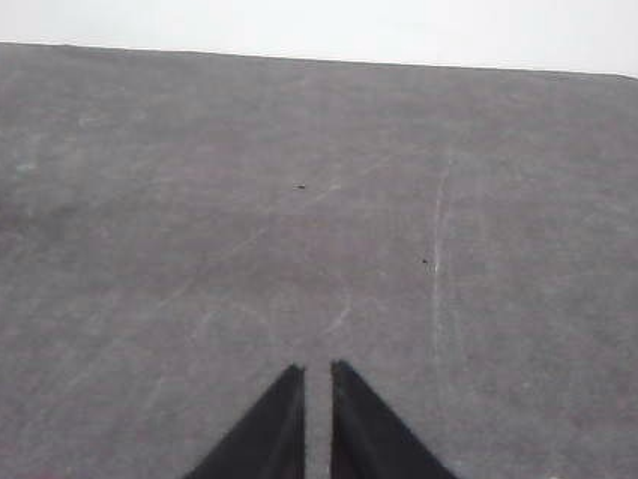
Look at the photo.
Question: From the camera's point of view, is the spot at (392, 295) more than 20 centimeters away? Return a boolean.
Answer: true

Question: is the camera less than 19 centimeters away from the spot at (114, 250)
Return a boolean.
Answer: false

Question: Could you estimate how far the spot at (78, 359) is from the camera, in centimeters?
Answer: 30.5 centimeters, roughly.

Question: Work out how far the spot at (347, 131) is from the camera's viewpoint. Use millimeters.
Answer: Close to 548 millimeters.

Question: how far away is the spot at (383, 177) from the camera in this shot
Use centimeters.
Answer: It's about 47.8 centimeters away.

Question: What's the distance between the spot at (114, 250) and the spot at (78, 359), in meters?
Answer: I get 0.089 meters.

